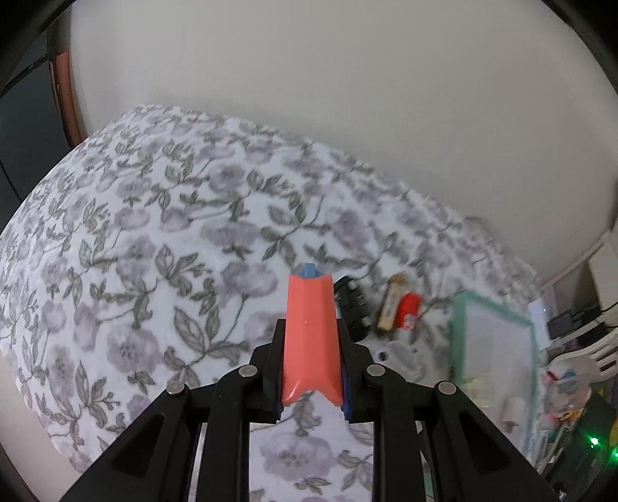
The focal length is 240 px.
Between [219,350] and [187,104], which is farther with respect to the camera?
[187,104]

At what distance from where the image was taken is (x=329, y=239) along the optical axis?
0.320 metres

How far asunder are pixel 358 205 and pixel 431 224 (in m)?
0.146

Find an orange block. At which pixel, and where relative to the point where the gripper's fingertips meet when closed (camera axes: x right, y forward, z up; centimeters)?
[311,340], offset (0.1, -4.7, 0.7)

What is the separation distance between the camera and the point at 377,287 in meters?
0.297

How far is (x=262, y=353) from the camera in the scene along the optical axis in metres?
0.088

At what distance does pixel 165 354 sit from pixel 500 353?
47.5 centimetres

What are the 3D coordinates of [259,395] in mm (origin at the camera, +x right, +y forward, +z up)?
(-16, 69, -43)

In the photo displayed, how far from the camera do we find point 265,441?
0.600 ft

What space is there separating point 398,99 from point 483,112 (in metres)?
0.168

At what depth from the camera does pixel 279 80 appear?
0.382 m

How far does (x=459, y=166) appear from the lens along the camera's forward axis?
382mm

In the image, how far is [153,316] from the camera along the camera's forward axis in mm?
219

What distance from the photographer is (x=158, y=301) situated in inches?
9.04

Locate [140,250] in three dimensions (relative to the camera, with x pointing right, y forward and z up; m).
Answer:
(-0.217, 0.253, 0.020)

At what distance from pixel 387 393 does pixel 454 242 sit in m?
0.405

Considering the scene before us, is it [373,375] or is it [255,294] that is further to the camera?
[255,294]

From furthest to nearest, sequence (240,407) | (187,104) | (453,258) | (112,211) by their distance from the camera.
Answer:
(187,104), (453,258), (112,211), (240,407)
